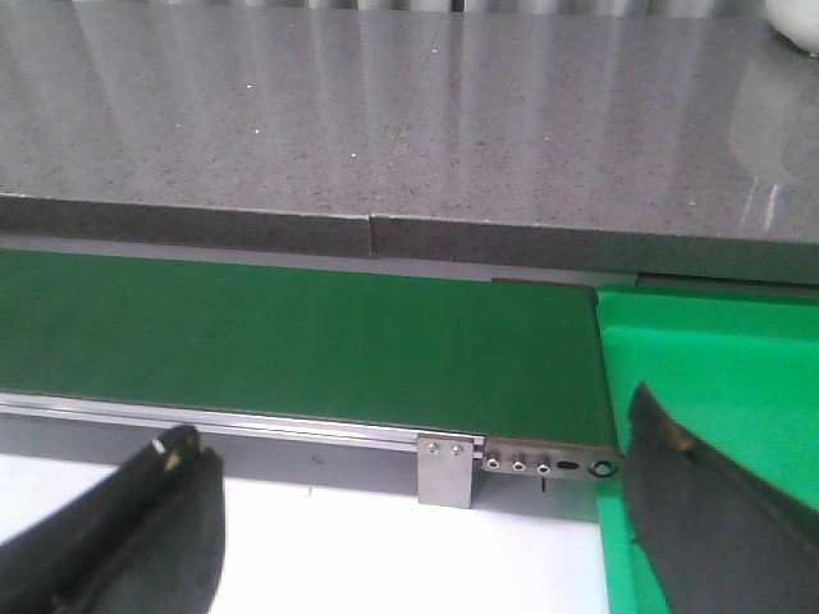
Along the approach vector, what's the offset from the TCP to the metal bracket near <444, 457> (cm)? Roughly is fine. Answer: 22 cm.
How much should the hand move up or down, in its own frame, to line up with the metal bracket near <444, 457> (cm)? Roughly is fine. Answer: Down: 16 cm.
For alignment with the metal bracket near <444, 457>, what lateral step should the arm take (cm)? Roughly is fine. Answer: Right: 2 cm.
